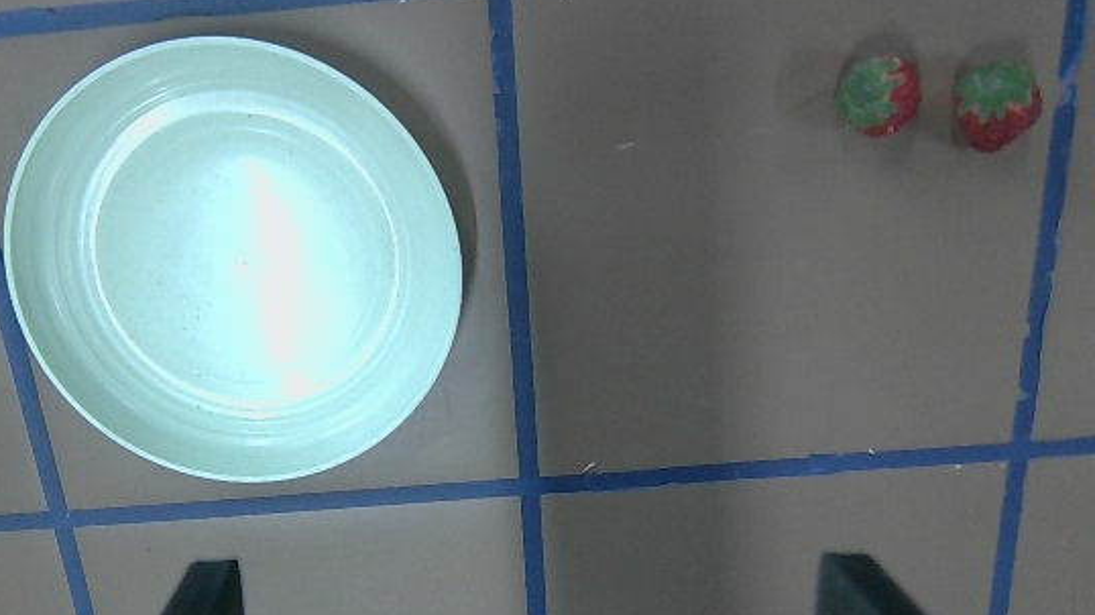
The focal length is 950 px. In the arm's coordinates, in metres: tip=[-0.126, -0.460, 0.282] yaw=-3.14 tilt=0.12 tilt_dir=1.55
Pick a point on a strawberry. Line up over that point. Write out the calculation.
Strawberry: at (998, 96)
Spot straight below the gripper: (500, 225)
Offset right in the picture: about 0.199 m
Offset up in the picture: about 0.055 m
Picture right, in the arm's axes = (cos(yaw), sin(yaw)) = (cos(-3.14), sin(-3.14)) = (-1.000, -0.002)
Picture up, in the arm's axes = (-sin(yaw), cos(yaw)) = (0.002, -1.000)
Move = offset right * picture right + offset up * picture up = 0.199 * (-1.000, -0.002) + 0.055 * (0.002, -1.000) = (-0.199, -0.055) m
Target = tip + move = (-0.126, -0.460) + (-0.199, -0.055) = (-0.325, -0.515) m
Length of the move = sqrt((-0.199)^2 + (-0.055)^2) = 0.206 m
Lined up before moving (within 0.02 m)? 0.206 >= 0.02, so no
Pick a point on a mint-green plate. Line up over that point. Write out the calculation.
Mint-green plate: at (233, 259)
Spot straight below the gripper: (500, 225)
Offset right in the picture: about -0.119 m
Offset up in the picture: about -0.012 m
Picture right, in the arm's axes = (cos(yaw), sin(yaw)) = (cos(-3.14), sin(-3.14)) = (-1.000, -0.002)
Picture up, in the arm's axes = (-sin(yaw), cos(yaw)) = (0.002, -1.000)
Move = offset right * picture right + offset up * picture up = -0.119 * (-1.000, -0.002) + (-0.012) * (0.002, -1.000) = (0.119, 0.012) m
Target = tip + move = (-0.126, -0.460) + (0.119, 0.012) = (-0.007, -0.448) m
Length of the move = sqrt(0.119^2 + 0.012^2) = 0.120 m
Lined up before moving (within 0.02 m)? 0.120 >= 0.02, so no
